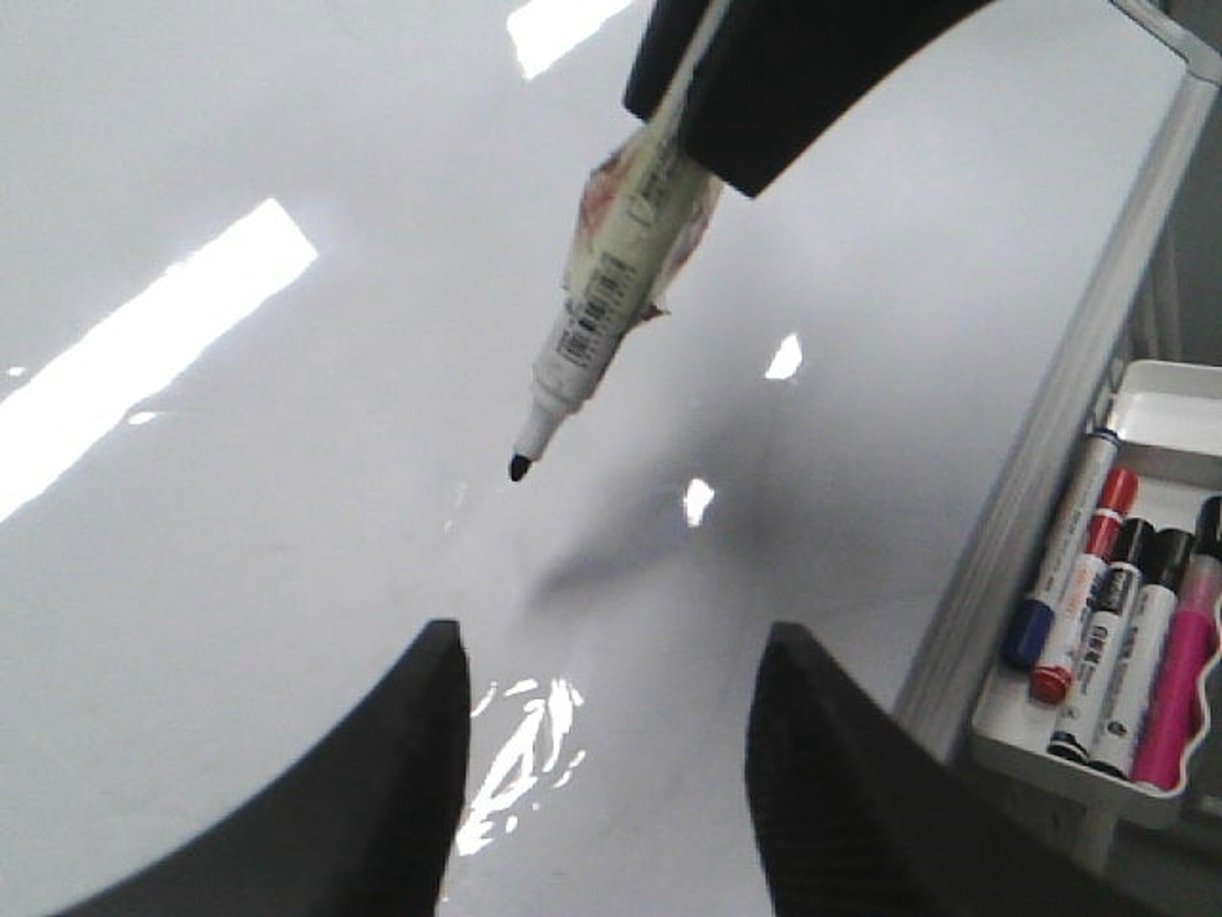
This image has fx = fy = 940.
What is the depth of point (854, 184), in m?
0.355
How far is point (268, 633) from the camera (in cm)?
21.2
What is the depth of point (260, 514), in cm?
22.2
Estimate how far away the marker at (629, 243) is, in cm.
18.6
